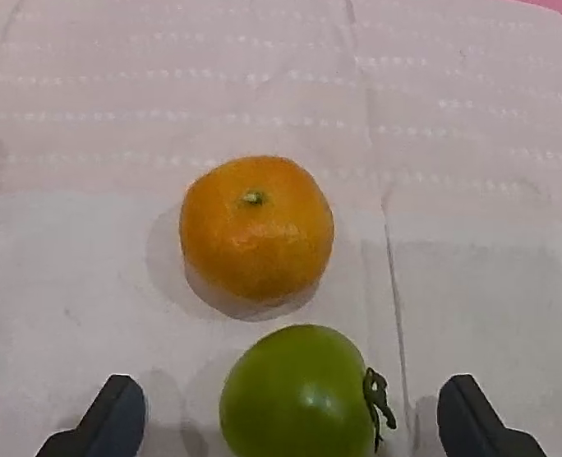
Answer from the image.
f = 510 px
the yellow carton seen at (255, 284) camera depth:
not visible
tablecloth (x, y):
(543, 200)
